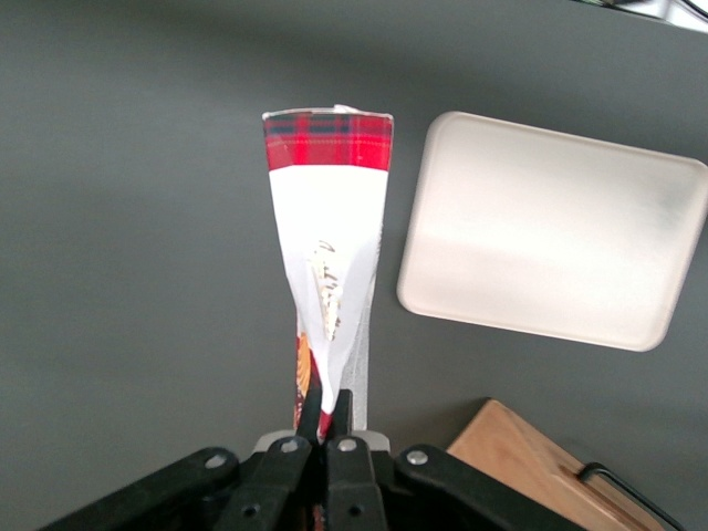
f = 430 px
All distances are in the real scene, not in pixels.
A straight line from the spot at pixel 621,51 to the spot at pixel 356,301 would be 58.1 cm long.
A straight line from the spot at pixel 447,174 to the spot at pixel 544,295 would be 21.5 cm long.
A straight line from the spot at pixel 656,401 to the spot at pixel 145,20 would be 85.6 cm long.
